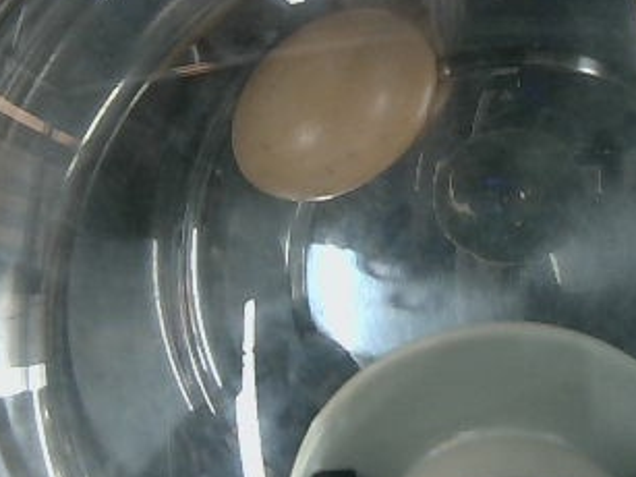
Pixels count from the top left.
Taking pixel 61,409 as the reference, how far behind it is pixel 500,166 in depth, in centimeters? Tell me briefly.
My estimate is 4.0 centimeters.
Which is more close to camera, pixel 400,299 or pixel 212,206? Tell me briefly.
pixel 212,206
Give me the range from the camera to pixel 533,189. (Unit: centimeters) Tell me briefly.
Depth: 25.9 centimeters.
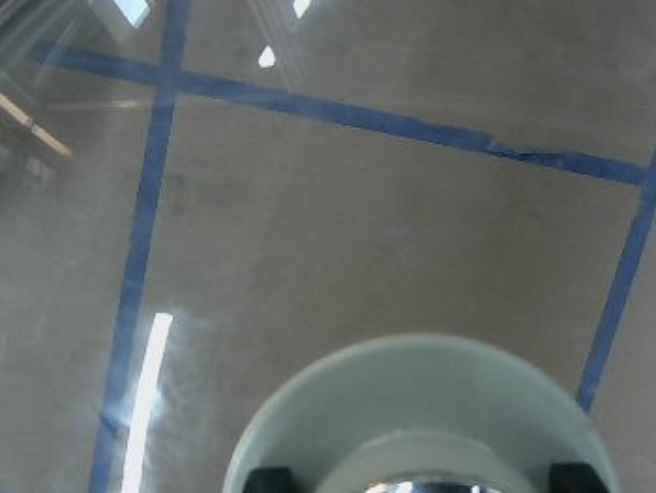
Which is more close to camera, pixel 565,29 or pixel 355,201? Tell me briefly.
pixel 565,29
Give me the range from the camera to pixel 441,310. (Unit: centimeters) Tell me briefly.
Depth: 41.3 centimeters.
